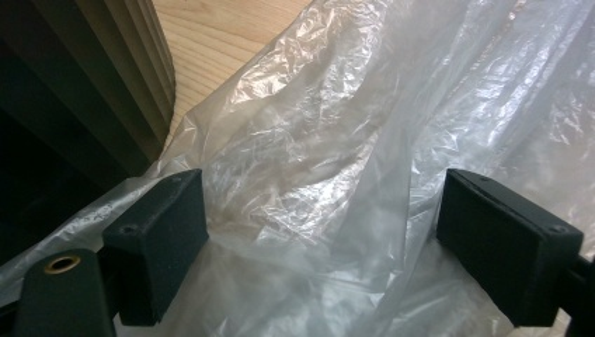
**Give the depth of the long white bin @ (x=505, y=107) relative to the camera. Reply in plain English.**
There isn't a long white bin in this view.

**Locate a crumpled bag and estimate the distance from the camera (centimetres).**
(x=337, y=132), 11 cm

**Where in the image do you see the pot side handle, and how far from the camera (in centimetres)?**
I can't find the pot side handle in this picture.

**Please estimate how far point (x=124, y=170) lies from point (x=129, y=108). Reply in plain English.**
Straight line: 2 cm.

